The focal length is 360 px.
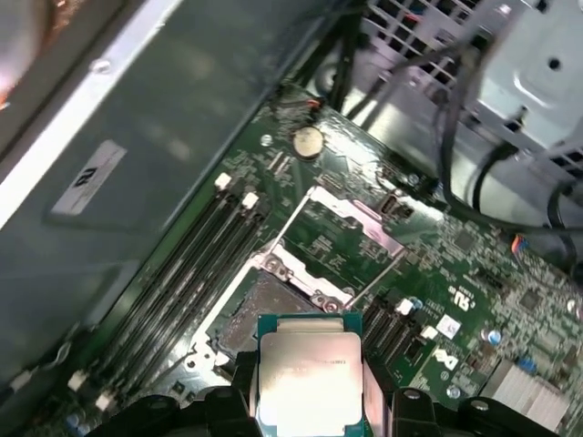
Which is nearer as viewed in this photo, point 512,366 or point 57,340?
point 57,340

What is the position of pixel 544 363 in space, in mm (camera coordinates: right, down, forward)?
(168, 93, 235)

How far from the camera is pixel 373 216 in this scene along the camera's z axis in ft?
0.79

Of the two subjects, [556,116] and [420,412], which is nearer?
[420,412]

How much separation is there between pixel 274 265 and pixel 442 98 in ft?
0.56

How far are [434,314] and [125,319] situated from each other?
0.20 m

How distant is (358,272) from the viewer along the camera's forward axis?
236 millimetres

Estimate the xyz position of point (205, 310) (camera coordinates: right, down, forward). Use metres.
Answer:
(-0.054, 0.057, 0.232)

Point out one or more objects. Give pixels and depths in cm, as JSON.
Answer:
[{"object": "cpu cover", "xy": [360, 219], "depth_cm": 23.9}, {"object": "green motherboard", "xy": [474, 264], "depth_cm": 23.9}]

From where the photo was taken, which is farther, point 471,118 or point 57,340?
point 471,118

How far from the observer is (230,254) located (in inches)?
9.05

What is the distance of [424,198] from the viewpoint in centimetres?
24.1

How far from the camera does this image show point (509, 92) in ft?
0.53

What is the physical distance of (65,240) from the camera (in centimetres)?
13.9

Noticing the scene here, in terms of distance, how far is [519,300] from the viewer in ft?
0.78

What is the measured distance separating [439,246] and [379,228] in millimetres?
42

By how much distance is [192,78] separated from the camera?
148 mm

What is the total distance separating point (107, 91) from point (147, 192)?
0.09m
